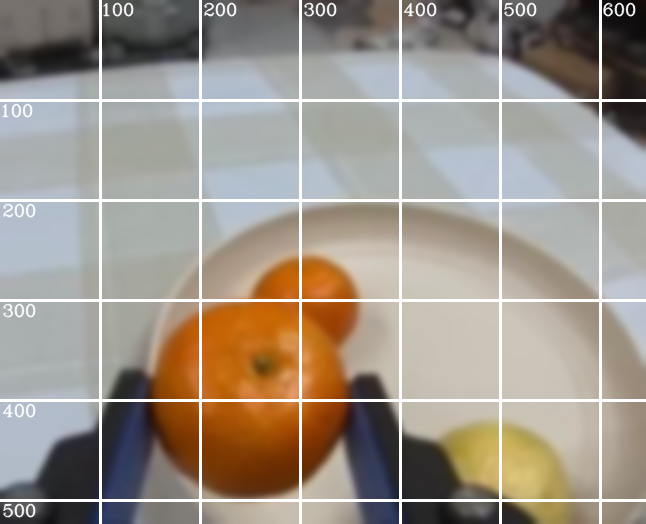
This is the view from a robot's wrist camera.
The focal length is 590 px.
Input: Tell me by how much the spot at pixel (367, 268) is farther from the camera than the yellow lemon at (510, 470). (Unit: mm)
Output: 150
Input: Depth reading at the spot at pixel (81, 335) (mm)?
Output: 272
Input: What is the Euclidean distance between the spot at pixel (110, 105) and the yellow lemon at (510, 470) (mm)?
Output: 416
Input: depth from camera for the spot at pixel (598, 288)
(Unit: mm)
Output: 328
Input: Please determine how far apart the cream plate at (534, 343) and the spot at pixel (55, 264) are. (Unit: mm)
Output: 260
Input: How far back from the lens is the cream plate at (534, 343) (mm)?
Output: 285
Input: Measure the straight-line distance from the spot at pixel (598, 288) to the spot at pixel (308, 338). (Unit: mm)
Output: 268
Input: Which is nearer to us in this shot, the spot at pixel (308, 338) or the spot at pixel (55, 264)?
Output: spot at pixel (308, 338)
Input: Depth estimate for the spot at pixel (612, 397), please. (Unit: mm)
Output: 246
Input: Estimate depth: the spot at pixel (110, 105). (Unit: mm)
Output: 454
